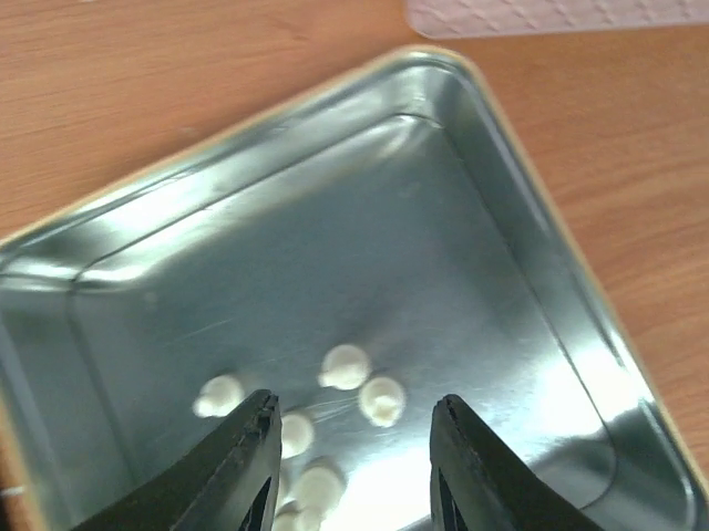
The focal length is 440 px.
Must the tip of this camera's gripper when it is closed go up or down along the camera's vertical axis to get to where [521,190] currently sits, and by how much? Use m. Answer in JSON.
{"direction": "up", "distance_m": 0.057}

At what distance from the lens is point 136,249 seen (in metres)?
0.187

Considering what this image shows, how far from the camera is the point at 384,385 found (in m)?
0.178

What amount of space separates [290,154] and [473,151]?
0.241ft

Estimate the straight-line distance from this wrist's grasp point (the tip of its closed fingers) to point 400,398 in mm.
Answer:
87

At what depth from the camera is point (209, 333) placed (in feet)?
0.599

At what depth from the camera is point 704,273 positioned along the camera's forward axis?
18.5cm

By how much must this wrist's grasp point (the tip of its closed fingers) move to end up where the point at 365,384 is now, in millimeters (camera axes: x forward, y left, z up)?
(83, -3, -17)

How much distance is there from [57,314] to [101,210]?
61 millimetres

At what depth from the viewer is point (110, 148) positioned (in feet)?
0.653

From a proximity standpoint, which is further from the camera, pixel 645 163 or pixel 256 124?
pixel 645 163

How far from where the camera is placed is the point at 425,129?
0.623 ft

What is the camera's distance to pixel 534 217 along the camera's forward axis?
0.480ft

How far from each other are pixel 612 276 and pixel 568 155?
0.056 metres

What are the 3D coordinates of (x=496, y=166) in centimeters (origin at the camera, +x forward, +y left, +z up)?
(15.7, -5.2, 3.5)

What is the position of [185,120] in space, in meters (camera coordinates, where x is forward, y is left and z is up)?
(0.200, 0.078, 0.067)

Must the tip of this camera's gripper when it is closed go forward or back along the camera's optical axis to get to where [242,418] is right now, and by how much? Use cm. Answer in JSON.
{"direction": "back", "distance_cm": 2.0}

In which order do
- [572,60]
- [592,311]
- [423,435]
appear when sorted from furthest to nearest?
[572,60], [423,435], [592,311]

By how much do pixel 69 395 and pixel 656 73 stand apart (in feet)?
0.928

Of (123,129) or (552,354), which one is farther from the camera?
(123,129)

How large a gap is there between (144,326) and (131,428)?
4.2 centimetres

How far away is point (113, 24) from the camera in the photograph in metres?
0.206

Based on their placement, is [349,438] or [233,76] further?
[233,76]

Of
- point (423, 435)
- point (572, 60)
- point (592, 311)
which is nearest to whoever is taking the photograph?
point (592, 311)

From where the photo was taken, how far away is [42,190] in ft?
0.647

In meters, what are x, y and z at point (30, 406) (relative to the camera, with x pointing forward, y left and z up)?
(0.140, 0.106, -0.047)

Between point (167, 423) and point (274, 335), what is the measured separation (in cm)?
5.7
